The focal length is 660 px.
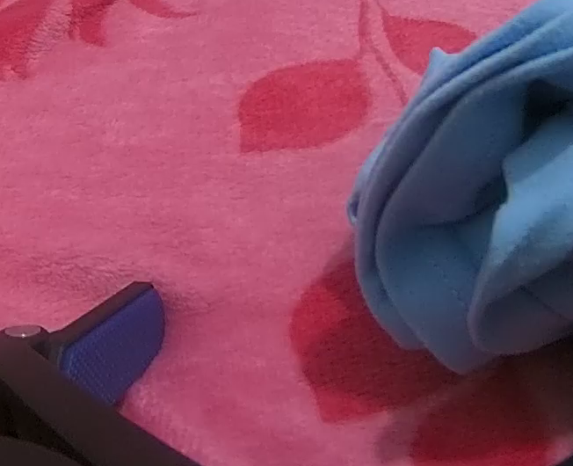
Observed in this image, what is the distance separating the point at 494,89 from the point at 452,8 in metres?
0.204

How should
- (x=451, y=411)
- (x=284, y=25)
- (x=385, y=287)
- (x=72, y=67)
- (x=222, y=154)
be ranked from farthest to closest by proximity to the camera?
(x=284, y=25) > (x=72, y=67) > (x=222, y=154) > (x=451, y=411) > (x=385, y=287)

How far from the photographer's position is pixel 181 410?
13.2cm

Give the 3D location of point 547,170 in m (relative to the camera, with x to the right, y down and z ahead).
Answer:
(0.038, -0.009, 0.090)

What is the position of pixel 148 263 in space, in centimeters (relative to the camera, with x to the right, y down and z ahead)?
(-3.4, 0.8, 16.0)

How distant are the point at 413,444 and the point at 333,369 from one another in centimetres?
2.4

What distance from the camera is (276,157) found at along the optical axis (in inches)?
7.59

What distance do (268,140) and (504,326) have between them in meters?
0.112

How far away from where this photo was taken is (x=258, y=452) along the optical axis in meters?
0.126

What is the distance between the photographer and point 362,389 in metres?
0.138

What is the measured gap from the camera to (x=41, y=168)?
18.0 centimetres

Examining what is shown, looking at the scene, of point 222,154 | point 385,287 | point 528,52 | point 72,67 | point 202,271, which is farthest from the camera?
point 72,67

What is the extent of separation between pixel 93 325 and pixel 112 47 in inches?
5.60

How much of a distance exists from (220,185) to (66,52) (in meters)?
0.091

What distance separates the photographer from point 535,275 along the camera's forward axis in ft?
0.304

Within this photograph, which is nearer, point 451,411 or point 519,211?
point 519,211

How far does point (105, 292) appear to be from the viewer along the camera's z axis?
15.2 cm

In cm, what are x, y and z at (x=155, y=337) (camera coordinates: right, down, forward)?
(-2.8, 2.3, 14.0)

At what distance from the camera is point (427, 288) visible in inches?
4.33

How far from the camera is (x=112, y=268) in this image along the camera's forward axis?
15.7cm

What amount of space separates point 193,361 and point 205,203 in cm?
5.1

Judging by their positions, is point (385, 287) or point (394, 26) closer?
point (385, 287)

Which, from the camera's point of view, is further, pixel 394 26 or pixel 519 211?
pixel 394 26
